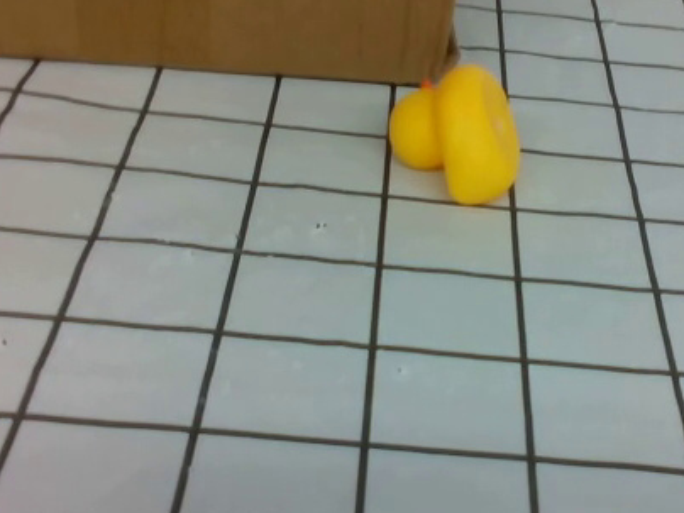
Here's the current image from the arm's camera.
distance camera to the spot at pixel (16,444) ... 36.4 cm
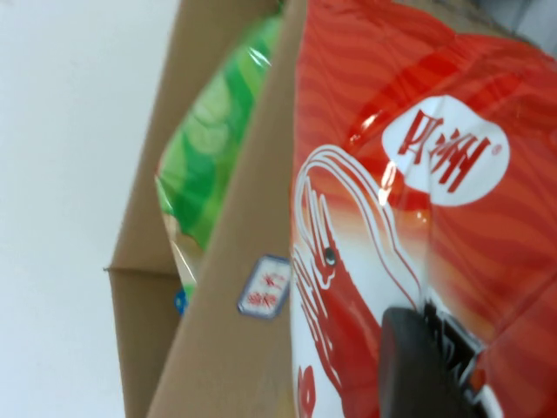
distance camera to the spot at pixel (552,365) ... 9.1 cm
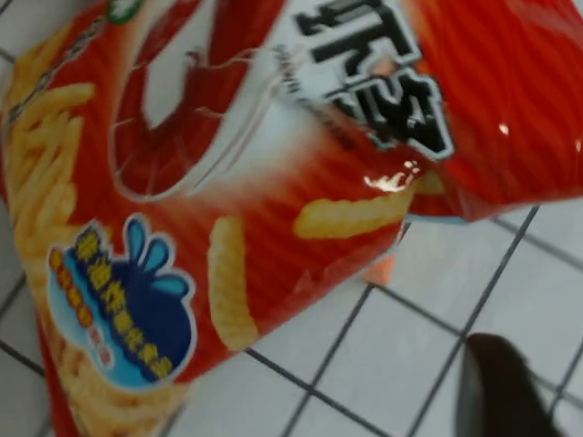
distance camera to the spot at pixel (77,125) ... 22.5 cm
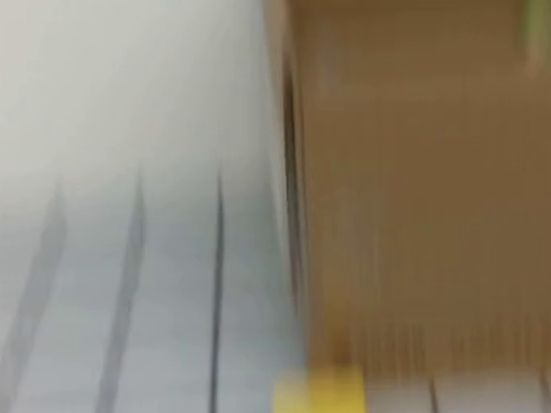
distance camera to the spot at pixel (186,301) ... 52.6 cm
